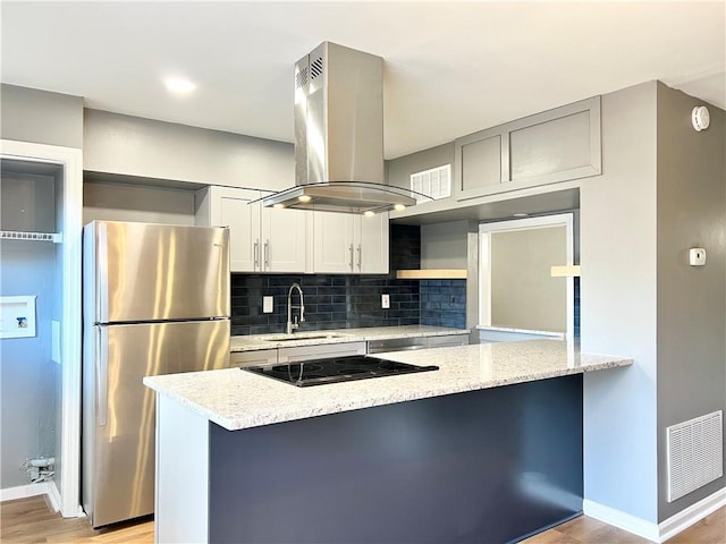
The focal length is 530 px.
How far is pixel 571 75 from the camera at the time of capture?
2.76 meters

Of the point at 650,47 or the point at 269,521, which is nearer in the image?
the point at 269,521

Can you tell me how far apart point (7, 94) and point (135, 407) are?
6.05ft

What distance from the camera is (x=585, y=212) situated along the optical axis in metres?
3.09

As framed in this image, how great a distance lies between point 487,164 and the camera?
368 centimetres

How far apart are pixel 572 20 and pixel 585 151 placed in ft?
3.40

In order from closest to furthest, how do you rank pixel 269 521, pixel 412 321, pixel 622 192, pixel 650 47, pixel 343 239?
1. pixel 269 521
2. pixel 650 47
3. pixel 622 192
4. pixel 343 239
5. pixel 412 321

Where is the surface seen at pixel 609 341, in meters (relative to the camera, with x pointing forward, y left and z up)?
(2.96, -1.38, -0.39)

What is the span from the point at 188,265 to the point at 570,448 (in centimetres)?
248

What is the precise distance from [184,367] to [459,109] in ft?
7.55

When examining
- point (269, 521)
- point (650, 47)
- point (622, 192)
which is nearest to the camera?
point (269, 521)

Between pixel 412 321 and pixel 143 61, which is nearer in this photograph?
pixel 143 61

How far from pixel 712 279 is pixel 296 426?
2.65 metres

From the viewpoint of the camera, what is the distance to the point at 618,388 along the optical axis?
2.94m

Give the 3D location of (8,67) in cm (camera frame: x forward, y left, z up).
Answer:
(267, 178, 103)

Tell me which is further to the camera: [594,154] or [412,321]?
[412,321]

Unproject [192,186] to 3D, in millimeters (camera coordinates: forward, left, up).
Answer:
(3828, 1232, 618)

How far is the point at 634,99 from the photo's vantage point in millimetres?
2867

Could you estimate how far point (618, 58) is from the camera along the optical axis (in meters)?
2.55

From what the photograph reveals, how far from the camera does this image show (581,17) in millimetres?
2166

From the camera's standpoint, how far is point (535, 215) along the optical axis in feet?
13.9

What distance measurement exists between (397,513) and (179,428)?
3.35ft

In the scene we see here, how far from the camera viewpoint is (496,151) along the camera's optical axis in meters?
3.62
